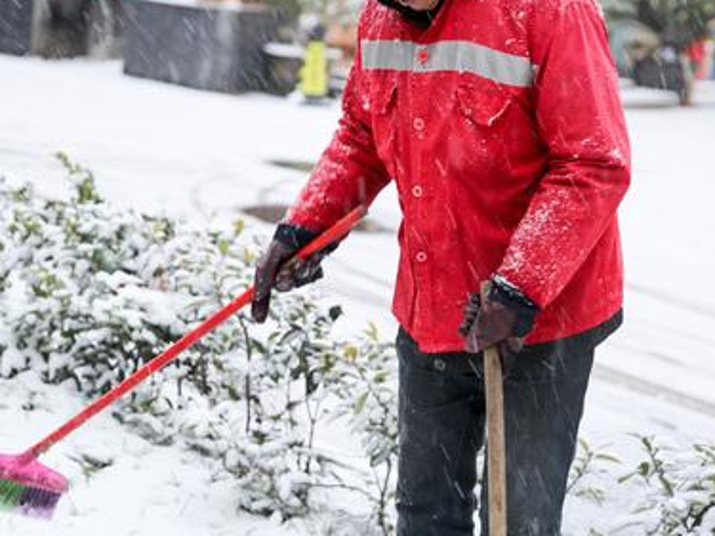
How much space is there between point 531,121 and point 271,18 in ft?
47.0

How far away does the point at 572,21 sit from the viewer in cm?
263

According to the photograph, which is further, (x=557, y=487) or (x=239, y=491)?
(x=239, y=491)

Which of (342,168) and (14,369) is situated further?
(14,369)

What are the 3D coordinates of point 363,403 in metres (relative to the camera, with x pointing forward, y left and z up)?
(3.83, -0.02, -0.39)

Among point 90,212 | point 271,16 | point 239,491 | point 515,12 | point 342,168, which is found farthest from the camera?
point 271,16

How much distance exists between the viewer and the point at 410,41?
2.80m

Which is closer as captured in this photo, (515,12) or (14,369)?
(515,12)

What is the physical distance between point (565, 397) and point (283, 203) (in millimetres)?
6679

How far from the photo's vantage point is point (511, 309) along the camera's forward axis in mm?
2580

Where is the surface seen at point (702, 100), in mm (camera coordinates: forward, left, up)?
(20593, -5332, 2593)

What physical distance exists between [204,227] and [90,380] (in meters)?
0.83

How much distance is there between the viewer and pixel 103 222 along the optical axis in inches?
188

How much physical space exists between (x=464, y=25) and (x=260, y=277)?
2.82 ft

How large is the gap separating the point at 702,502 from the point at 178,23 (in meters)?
13.9

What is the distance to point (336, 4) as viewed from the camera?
17.1 metres

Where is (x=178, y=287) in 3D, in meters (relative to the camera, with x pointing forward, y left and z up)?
(4.52, 0.60, -0.06)

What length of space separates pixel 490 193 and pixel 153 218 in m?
2.50

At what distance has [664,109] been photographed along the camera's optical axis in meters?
18.9

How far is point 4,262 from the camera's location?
15.5ft

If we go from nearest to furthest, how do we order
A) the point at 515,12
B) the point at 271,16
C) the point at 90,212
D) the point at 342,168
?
the point at 515,12, the point at 342,168, the point at 90,212, the point at 271,16

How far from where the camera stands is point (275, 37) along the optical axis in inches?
667

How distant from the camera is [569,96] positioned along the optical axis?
8.53ft
